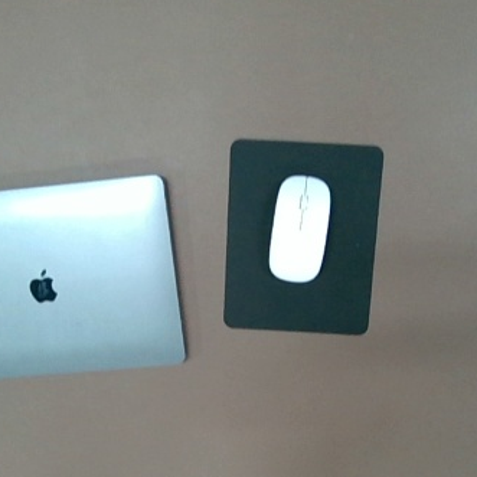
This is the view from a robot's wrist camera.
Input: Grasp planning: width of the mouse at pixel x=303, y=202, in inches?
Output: around 2.4 in
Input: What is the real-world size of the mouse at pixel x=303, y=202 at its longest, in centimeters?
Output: around 11.2 cm
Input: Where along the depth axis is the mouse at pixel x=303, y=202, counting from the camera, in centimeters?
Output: around 58.8 cm
